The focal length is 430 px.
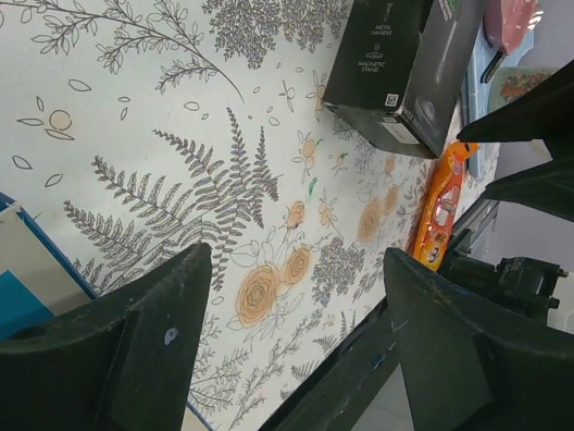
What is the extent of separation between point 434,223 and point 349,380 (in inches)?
7.57

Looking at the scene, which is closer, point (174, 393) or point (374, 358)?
point (174, 393)

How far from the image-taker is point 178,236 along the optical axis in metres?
0.21

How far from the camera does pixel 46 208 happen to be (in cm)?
15.5

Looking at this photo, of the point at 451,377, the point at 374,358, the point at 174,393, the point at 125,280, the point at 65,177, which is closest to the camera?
the point at 451,377

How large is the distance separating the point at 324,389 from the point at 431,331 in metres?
0.33

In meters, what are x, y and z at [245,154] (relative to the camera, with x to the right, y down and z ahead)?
(-0.022, -0.033, 0.230)

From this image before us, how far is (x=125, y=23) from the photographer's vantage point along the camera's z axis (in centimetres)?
15.9

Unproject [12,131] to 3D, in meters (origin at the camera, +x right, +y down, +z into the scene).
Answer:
(-0.090, -0.028, 0.140)

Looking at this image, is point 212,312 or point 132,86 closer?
point 132,86

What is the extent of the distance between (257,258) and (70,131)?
0.14 meters

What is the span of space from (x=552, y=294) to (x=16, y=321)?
22.67 inches

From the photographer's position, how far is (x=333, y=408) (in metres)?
0.42

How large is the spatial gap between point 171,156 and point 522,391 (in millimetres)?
166

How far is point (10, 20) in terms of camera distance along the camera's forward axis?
131mm

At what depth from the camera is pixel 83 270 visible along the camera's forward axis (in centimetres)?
17.3

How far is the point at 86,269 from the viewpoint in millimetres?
174

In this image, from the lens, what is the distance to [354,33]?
0.27 meters

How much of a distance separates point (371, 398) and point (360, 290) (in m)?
0.19

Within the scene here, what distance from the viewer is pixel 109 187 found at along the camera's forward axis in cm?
17.2

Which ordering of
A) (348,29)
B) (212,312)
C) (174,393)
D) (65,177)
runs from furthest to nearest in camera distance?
1. (348,29)
2. (212,312)
3. (65,177)
4. (174,393)

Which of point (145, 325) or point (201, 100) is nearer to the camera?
point (145, 325)

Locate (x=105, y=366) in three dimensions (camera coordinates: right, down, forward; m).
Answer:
(-0.031, 0.025, 0.073)
